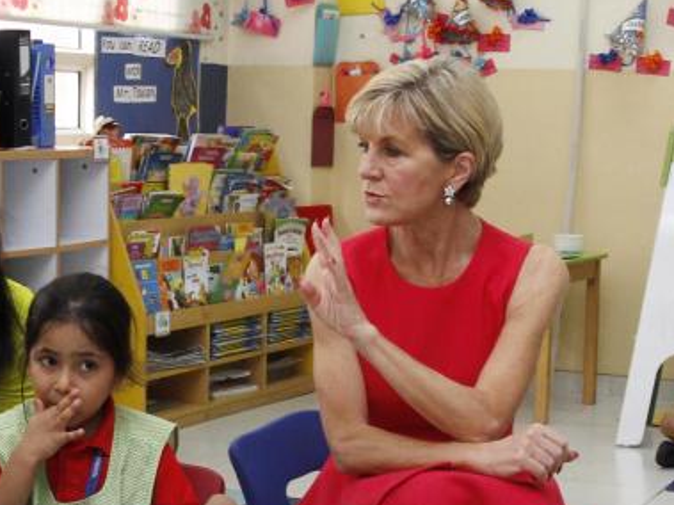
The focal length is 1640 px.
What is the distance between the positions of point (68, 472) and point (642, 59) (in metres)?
4.33

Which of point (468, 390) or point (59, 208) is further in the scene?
point (59, 208)

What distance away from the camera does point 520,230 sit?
6.49m

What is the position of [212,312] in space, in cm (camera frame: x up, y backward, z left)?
(-21, -573, 43)

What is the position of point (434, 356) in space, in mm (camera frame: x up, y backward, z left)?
(-165, -2590, -155)

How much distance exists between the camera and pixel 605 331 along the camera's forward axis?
642 centimetres

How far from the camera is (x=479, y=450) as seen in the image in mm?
2441

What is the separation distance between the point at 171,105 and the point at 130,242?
1.16m

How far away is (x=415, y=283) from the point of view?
2.64 metres

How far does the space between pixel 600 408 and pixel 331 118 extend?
163 centimetres

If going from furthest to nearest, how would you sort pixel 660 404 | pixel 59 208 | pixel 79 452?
pixel 660 404
pixel 59 208
pixel 79 452

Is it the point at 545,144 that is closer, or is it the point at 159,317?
the point at 159,317

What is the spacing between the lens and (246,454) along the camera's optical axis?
2.42 meters

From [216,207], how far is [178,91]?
0.68 m

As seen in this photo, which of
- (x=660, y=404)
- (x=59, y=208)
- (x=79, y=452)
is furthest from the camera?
(x=660, y=404)

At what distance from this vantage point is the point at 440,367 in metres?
2.59

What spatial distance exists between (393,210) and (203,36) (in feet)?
13.4

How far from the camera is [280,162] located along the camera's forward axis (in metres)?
6.76

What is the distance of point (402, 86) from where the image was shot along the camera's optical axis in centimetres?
257

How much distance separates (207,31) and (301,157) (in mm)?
634

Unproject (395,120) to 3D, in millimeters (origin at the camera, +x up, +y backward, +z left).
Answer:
(203, -2545, -91)

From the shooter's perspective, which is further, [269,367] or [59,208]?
[269,367]

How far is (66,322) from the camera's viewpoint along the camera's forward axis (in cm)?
221
